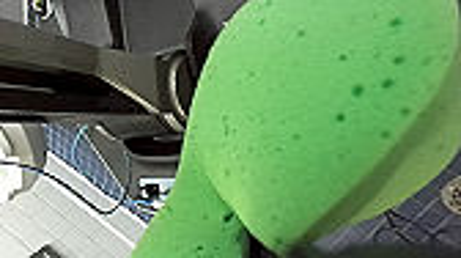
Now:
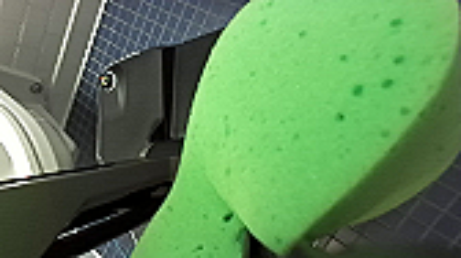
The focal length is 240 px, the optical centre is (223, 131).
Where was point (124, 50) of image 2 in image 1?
out of view
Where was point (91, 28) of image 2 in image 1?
out of view
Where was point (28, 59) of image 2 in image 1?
out of view
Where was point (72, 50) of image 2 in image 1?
out of view
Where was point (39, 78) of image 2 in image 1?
out of view
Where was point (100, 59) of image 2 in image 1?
out of view
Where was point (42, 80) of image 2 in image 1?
out of view
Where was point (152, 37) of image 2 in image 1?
out of view
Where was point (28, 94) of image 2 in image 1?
out of view
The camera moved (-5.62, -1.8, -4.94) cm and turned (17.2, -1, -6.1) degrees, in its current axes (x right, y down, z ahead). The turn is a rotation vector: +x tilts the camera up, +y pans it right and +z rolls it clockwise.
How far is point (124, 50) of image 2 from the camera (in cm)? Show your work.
Match in image 1: out of view, so can't triangulate
Depth by eye ≈ 101.7 cm
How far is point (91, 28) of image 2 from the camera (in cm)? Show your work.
Match in image 1: out of view, so can't triangulate
Depth by eye ≈ 108.8 cm
